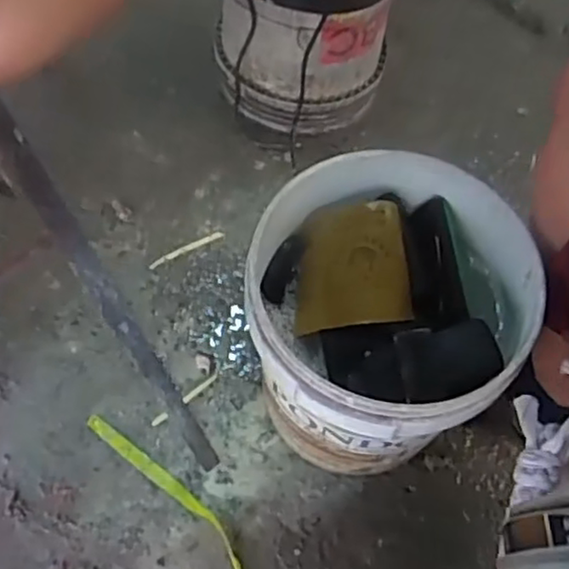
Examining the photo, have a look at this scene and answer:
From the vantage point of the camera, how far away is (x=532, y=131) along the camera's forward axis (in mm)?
1235

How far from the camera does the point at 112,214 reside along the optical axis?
3.507 ft

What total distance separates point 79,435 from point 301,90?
63.1 cm

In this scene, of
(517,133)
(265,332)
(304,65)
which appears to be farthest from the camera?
(517,133)

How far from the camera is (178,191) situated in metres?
1.100

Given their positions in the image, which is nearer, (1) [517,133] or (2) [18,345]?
(2) [18,345]

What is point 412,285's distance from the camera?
735 millimetres

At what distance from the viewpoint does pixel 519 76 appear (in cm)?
129.3

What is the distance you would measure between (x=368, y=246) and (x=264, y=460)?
1.123 feet

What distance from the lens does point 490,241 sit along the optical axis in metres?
0.756

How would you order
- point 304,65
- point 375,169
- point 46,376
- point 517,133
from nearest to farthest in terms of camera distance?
1. point 375,169
2. point 46,376
3. point 304,65
4. point 517,133

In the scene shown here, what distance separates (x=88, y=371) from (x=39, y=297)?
0.143 metres

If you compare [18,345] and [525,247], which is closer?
[525,247]

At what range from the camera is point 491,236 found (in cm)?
75.3

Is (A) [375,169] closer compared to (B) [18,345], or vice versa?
(A) [375,169]

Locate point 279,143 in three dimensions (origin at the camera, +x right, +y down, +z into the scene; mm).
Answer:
(-9, -246, 1170)

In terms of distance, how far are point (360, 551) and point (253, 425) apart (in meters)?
0.214

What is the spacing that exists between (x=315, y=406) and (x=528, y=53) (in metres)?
0.988

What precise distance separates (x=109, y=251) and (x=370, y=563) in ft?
1.937

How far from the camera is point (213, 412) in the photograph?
3.034 ft

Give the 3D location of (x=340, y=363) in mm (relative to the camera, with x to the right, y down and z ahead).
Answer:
(60, 85, 716)

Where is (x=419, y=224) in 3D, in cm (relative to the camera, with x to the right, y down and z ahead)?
(16.4, -7.3, 80.7)

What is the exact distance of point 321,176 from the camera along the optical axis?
2.471 feet
